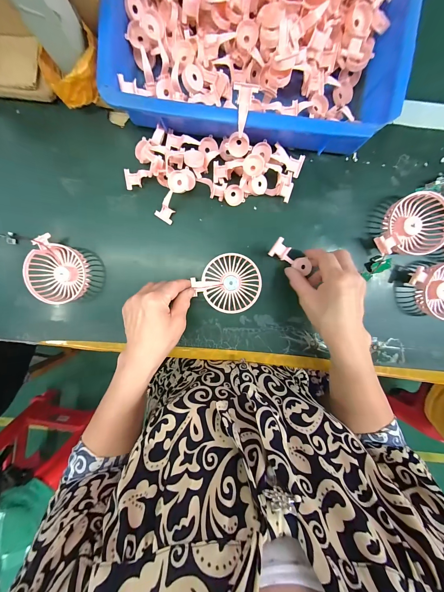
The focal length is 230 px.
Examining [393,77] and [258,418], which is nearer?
[258,418]

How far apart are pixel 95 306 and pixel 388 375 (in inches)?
20.46

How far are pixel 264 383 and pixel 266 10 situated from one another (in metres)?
0.48

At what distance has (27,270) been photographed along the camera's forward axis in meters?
0.34

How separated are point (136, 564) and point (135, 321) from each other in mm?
205

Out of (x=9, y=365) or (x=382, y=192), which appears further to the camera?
(x=9, y=365)

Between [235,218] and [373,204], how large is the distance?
0.22 metres

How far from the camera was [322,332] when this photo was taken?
0.30 metres

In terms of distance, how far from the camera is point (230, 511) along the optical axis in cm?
17.6

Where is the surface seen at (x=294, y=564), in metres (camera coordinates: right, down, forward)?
(0.049, 0.184, 0.155)

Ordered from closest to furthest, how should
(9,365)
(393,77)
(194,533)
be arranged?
(194,533), (393,77), (9,365)

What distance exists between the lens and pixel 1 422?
109.3cm

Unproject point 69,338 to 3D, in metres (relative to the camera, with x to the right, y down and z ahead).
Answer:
(-0.263, 0.074, 0.390)

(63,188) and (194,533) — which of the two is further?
(63,188)

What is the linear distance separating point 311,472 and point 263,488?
0.06 m

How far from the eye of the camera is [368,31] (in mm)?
290

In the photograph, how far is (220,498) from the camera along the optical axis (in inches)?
7.15

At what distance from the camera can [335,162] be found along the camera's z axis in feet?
1.16

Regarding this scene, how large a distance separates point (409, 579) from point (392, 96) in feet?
1.51

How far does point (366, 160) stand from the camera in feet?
1.14

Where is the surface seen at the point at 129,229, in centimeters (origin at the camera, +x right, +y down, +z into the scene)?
(-14.8, -10.7, 36.2)

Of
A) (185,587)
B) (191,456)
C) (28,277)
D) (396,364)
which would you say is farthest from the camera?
(396,364)

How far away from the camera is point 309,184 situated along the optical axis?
0.35 metres
